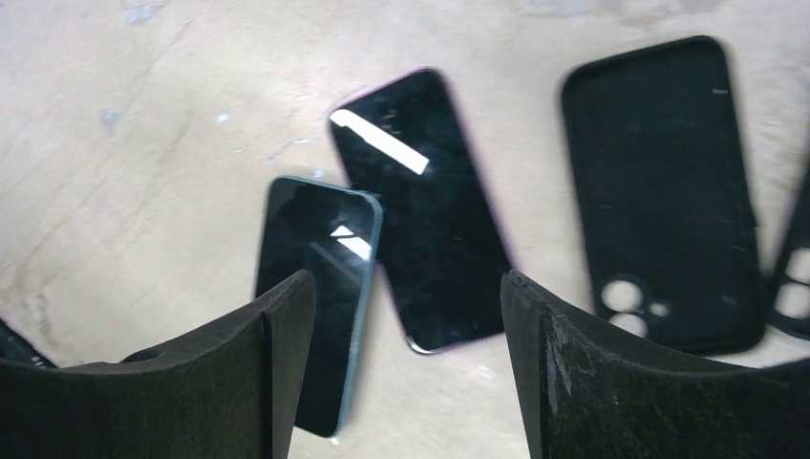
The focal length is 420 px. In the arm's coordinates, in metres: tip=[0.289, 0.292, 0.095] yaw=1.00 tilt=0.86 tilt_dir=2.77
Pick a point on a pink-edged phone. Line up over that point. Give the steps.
Pink-edged phone: pixel (419, 210)
Spot straight below the gripper: (442, 255)
Gap right in the image ≈ -0.012 m
Gap up in the image ≈ 0.024 m
Image right, in the arm's axes = (cos(yaw), sin(yaw)) = (cos(1.00), sin(1.00)) = (0.540, 0.841)
Image up, in the arm's axes = (-sin(yaw), cos(yaw)) = (-0.841, 0.540)
Move = gap right × image right + gap up × image up = -0.012 × (0.540, 0.841) + 0.024 × (-0.841, 0.540) = (-0.027, 0.003) m
Goal = tip + move = (0.289, 0.292) + (-0.027, 0.003) = (0.262, 0.295) m
Distance to move = √((-0.027)² + 0.003²) = 0.027 m
Already lined up (within 0.02 m)? 0.027 ≥ 0.02, so no
